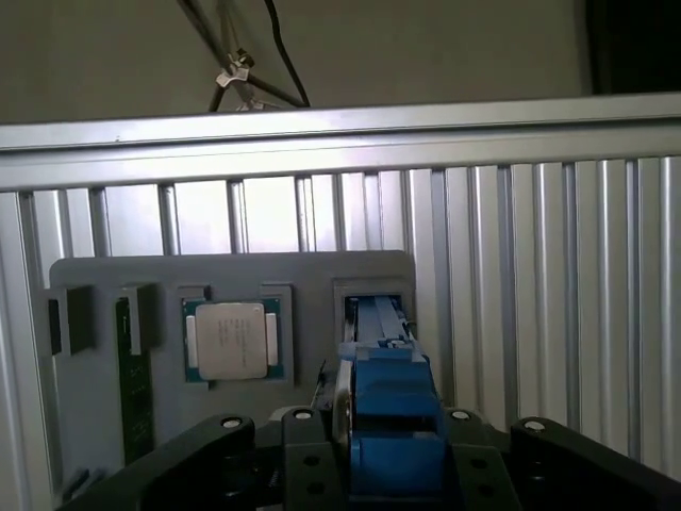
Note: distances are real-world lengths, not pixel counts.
Q: Distance between pixel (635, 483) and pixel (114, 493) please
No need to be exact.
A: A string stretched from pixel (635, 483) to pixel (114, 493) would measure 10 cm.
Q: Tell me which of pixel (455, 459) and pixel (375, 28) is more distant from the lens.
A: Between pixel (455, 459) and pixel (375, 28), the one lying at greater depth is pixel (375, 28).
Q: What is the depth value of pixel (114, 493)? No need to be exact.
A: The z-distance from the camera to pixel (114, 493) is 8 cm.
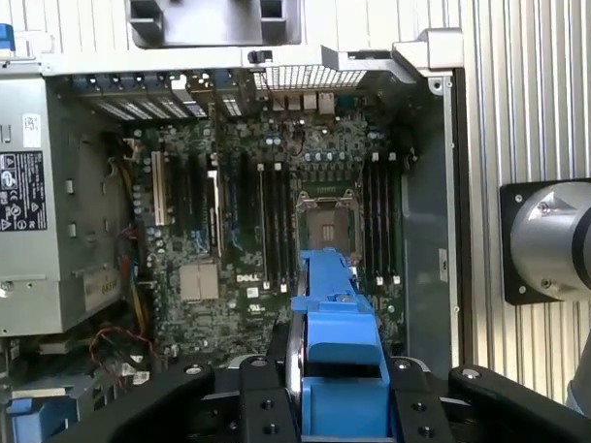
Q: Distance between pixel (286, 202) and pixel (164, 232) please
No need to be exact.
A: A string stretched from pixel (286, 202) to pixel (164, 232) would measure 15 cm.
Q: Tell me which of pixel (210, 196) and pixel (100, 61) is more distant from the lens.
A: Between pixel (210, 196) and pixel (100, 61), the one lying at greater depth is pixel (210, 196).
Q: What is the depth value of pixel (164, 232)? No need to be exact.
A: The z-distance from the camera to pixel (164, 232) is 46 cm.
